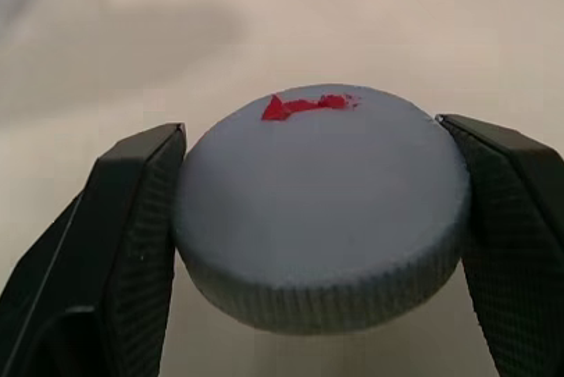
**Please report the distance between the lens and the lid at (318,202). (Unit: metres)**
The lid at (318,202) sits about 0.079 m away.

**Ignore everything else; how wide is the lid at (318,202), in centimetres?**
Around 4.3 cm across.

